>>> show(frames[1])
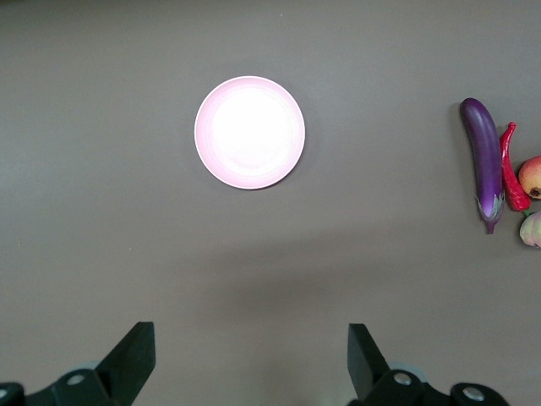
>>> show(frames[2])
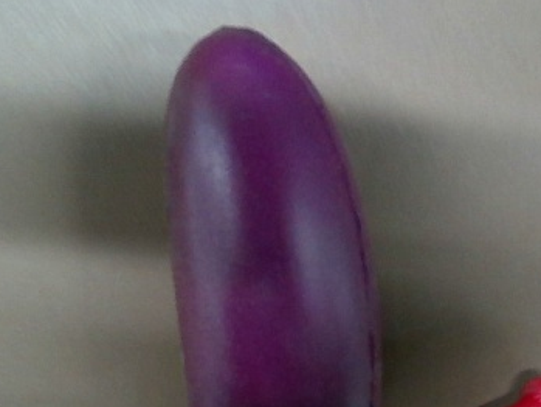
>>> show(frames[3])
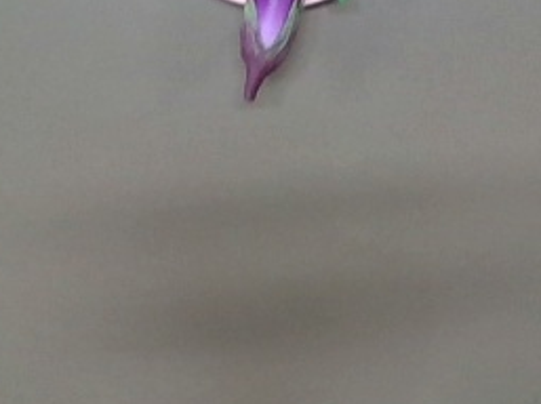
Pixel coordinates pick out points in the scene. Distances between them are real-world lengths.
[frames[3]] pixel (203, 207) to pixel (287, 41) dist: 15 cm
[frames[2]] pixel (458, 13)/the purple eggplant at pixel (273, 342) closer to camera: the purple eggplant at pixel (273, 342)
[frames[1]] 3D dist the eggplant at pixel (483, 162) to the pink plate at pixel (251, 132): 41 cm
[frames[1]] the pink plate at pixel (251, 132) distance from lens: 60 cm
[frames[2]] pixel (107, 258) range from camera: 14 cm
